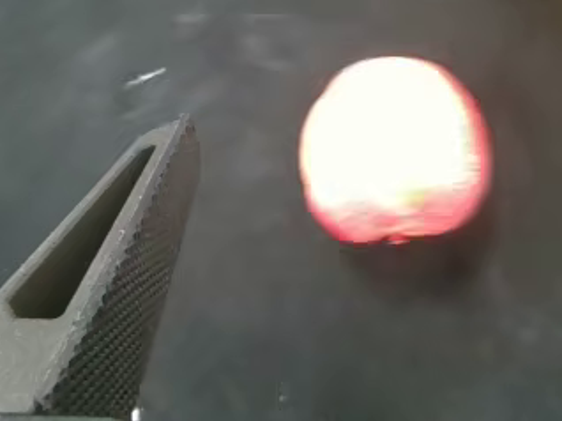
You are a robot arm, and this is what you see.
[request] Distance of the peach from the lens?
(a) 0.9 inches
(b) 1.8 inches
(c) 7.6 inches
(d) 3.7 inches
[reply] c
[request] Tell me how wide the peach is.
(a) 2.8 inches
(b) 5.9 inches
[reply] a
